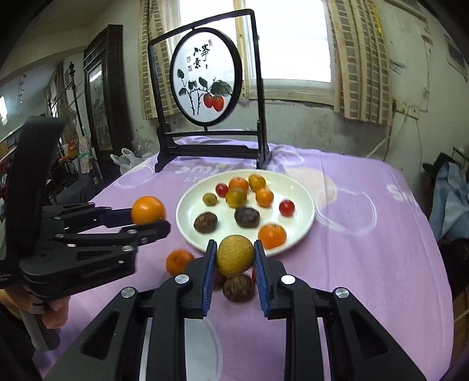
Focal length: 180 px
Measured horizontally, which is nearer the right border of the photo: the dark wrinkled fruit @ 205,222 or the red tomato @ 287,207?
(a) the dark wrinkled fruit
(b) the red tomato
b
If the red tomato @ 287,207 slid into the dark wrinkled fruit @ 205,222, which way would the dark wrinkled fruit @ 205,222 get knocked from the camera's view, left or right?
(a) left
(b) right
a
